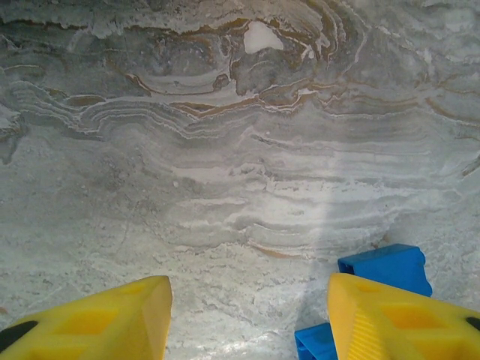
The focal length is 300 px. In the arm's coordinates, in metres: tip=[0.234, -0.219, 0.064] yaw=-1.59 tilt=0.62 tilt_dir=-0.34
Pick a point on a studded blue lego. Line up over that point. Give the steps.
Studded blue lego: at (394, 265)
Spot straight below the gripper: (224, 266)
Gap right in the picture ≈ 0.082 m
Gap up in the picture ≈ 0.000 m
Picture right, in the arm's axes = (cos(yaw), sin(yaw)) = (cos(-1.59), sin(-1.59)) = (-0.019, -1.000)
Picture up, in the arm's axes = (-sin(yaw), cos(yaw)) = (1.000, -0.019)
Move = gap right × picture right + gap up × picture up = 0.082 × (-0.019, -1.000) + 0.000 × (1.000, -0.019) = (-0.002, -0.082) m
New position = tip + move = (0.234, -0.219) + (-0.002, -0.082) = (0.232, -0.301) m
Distance to move = √((-0.002)² + (-0.082)²) = 0.082 m
Already lined up (within 0.02 m)? 0.082 ≥ 0.02, so no
